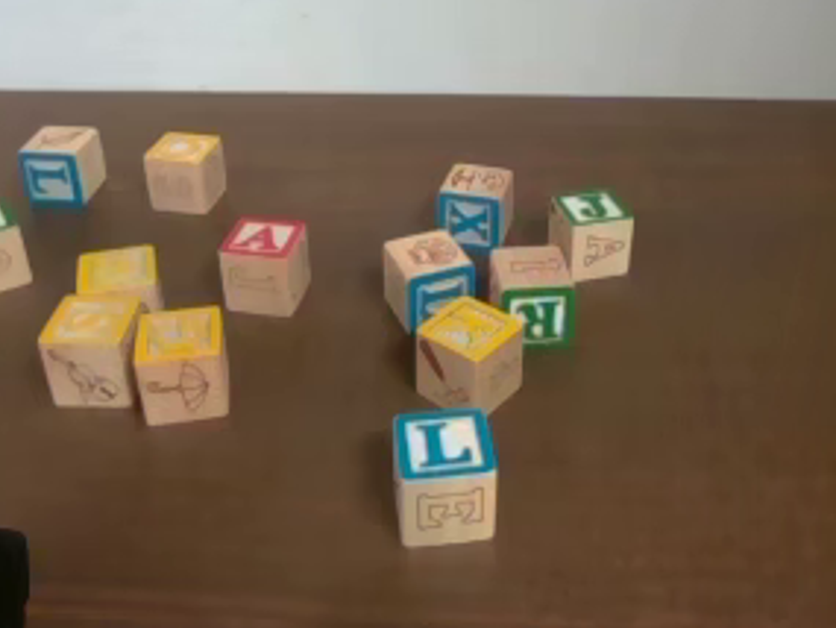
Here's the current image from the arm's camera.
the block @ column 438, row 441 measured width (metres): 0.031
